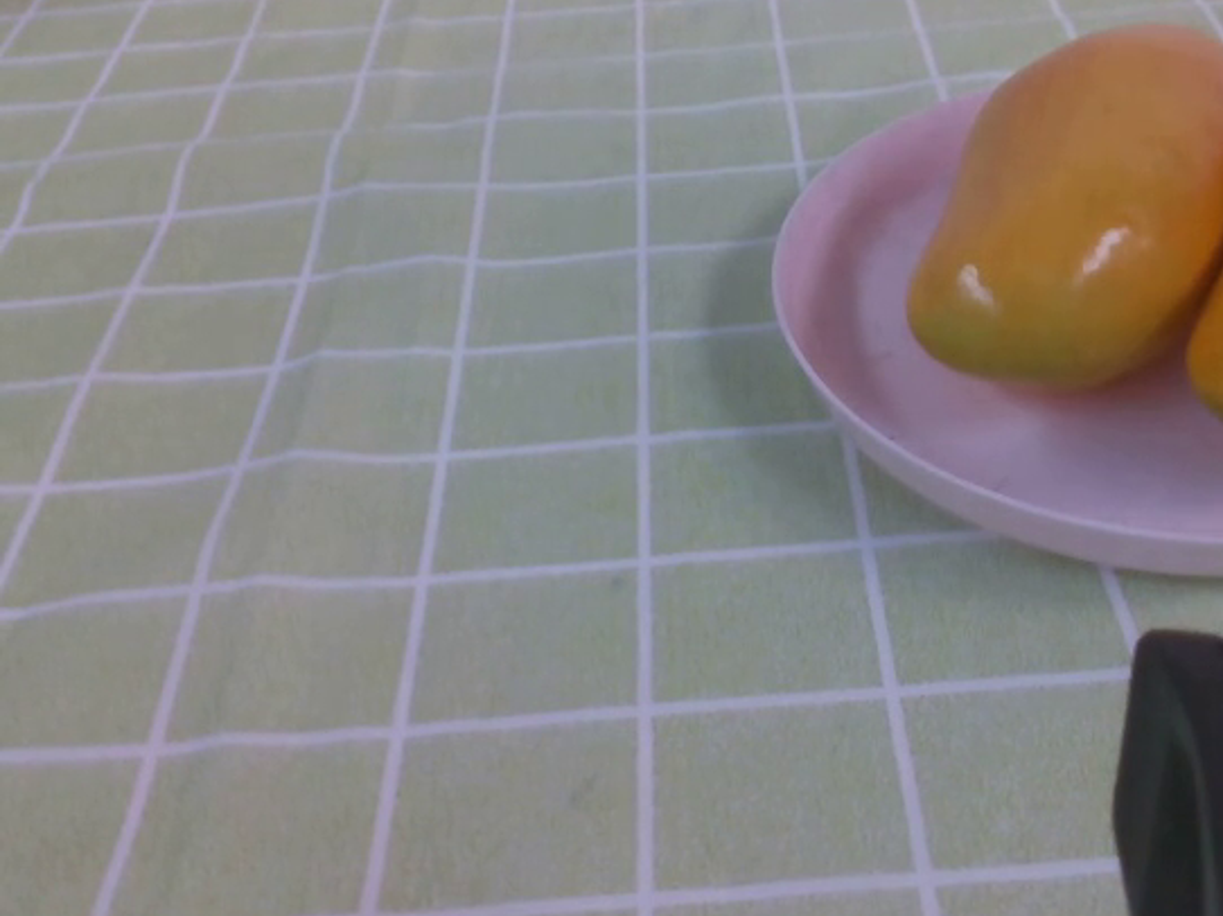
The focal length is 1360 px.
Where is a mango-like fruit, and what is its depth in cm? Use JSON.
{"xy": [1079, 240], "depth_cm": 28.5}
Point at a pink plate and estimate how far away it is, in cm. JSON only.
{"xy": [1124, 477], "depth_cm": 29.5}
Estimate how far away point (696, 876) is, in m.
0.23
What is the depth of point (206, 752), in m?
0.26
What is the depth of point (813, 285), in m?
0.34
